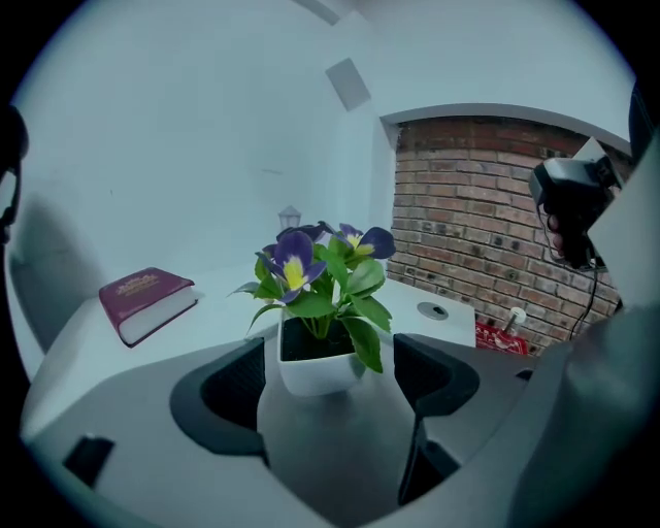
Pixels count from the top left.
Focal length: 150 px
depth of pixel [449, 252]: 0.590 m.
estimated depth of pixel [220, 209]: 0.371 m.
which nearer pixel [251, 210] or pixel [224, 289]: Pixel [224, 289].
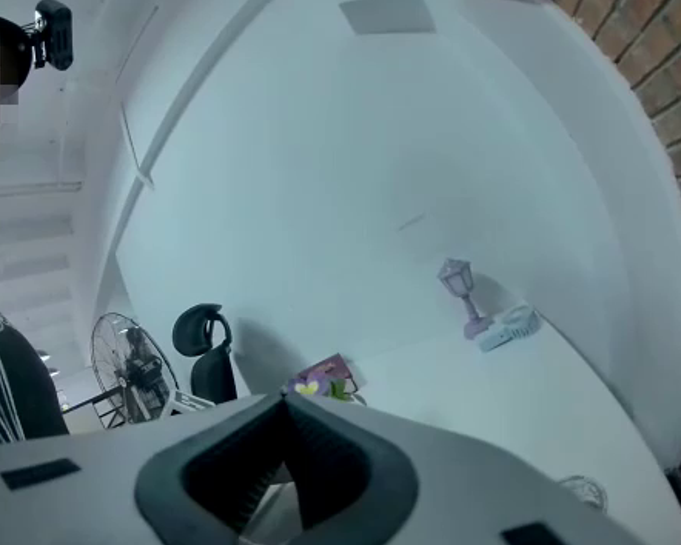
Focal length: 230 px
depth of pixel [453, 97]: 0.481 m.
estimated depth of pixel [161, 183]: 0.957 m.
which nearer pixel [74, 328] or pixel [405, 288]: Pixel [405, 288].
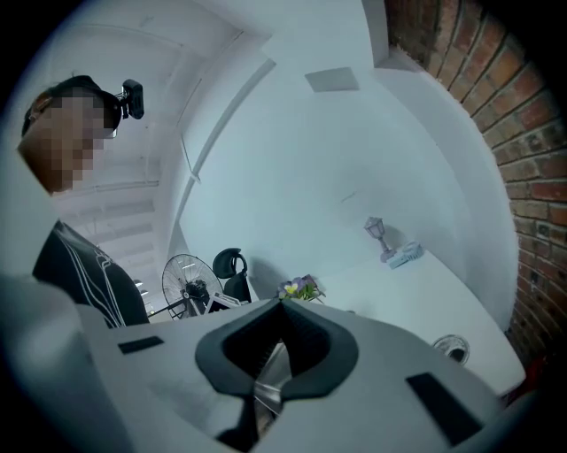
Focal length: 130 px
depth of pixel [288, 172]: 0.679 m.
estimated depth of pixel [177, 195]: 1.460 m.
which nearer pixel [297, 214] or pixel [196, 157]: Pixel [297, 214].
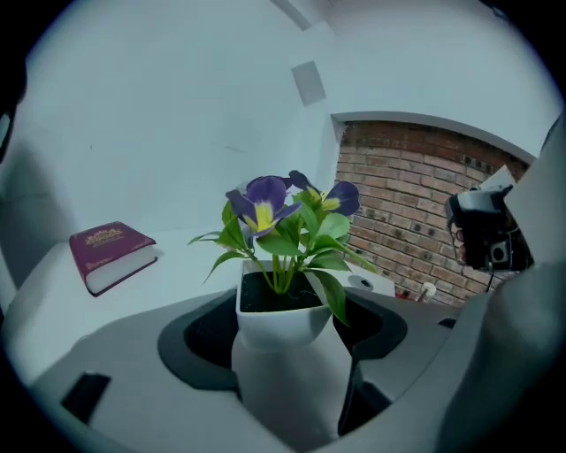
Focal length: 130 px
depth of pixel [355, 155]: 0.652 m.
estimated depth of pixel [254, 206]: 0.097 m.
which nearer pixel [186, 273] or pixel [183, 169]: Pixel [186, 273].
